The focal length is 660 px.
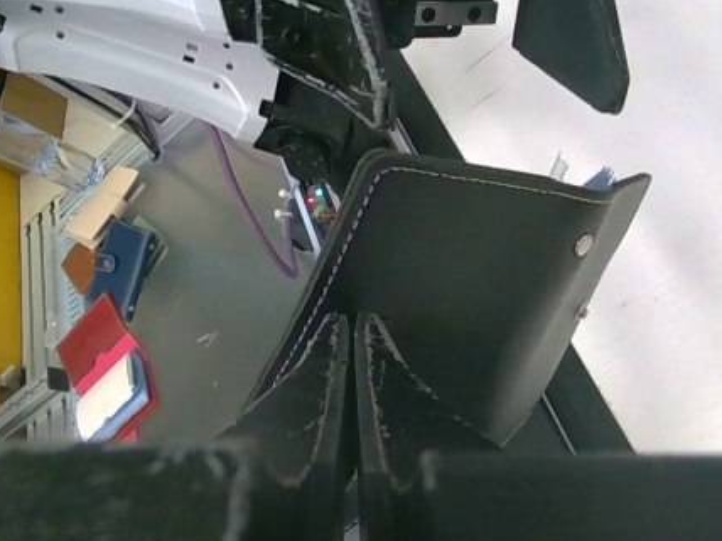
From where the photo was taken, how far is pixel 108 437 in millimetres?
702

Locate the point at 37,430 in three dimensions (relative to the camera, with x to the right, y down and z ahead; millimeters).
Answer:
(-391, 194, 798)

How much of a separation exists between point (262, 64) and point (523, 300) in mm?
351

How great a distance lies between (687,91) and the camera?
469 mm

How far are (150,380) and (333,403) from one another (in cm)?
65.6

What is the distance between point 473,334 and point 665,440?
0.946 ft

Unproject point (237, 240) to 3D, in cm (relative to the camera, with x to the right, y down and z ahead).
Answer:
(-13.1, -3.3, 69.8)

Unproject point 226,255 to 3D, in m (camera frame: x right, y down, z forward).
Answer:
(-0.142, -0.016, 0.700)

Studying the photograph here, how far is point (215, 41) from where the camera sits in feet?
1.509

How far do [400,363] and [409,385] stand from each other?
10 millimetres

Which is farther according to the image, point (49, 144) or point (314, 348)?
point (49, 144)

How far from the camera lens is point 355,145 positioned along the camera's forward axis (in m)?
0.550

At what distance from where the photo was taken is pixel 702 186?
44.4 cm

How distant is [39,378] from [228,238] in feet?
1.003

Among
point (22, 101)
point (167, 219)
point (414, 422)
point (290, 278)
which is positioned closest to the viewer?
point (414, 422)

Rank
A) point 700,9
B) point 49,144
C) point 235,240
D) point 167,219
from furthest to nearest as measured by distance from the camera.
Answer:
1. point 49,144
2. point 167,219
3. point 235,240
4. point 700,9

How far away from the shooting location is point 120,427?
2.282ft

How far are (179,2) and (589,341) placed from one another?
340 mm

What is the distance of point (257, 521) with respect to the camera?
0.122 ft

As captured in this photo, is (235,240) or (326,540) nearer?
(326,540)

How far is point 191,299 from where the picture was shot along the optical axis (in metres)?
0.710

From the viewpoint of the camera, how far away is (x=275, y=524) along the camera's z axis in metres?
0.045

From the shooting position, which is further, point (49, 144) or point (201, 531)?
point (49, 144)
